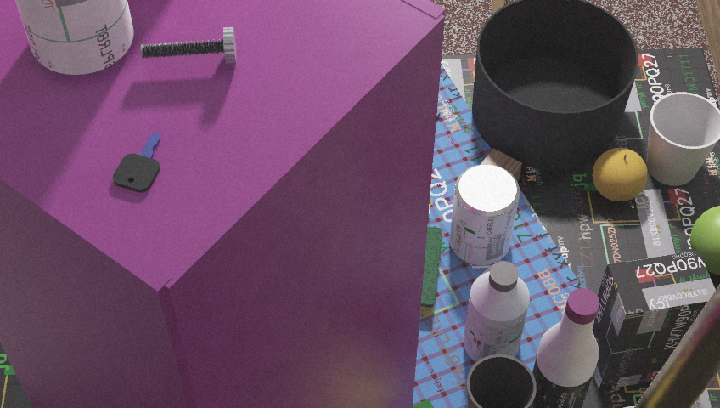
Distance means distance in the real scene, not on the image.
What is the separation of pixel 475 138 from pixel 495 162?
73 millimetres

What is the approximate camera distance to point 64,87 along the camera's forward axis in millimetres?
769

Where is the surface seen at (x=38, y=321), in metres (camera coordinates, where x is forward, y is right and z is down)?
(0.903, -0.246, 0.090)

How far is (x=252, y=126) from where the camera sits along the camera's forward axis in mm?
750

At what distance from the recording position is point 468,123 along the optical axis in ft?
5.052

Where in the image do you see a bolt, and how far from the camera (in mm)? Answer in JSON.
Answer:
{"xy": [194, 48], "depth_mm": 770}

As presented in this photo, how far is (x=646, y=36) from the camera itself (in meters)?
2.918

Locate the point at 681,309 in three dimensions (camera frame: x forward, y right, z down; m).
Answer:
(1.192, 0.325, 0.107)

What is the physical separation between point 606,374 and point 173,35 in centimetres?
69.4

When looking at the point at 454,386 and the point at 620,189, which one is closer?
the point at 454,386

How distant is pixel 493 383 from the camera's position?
4.141 feet

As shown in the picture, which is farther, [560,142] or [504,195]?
[560,142]

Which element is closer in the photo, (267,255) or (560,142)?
(267,255)

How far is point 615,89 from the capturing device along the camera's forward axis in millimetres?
1547

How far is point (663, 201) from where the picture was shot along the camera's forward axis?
57.76 inches

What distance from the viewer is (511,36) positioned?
61.28 inches

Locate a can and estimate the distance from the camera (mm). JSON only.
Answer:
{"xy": [483, 214], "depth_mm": 1323}

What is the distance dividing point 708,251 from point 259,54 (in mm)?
756

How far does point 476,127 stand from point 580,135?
150mm
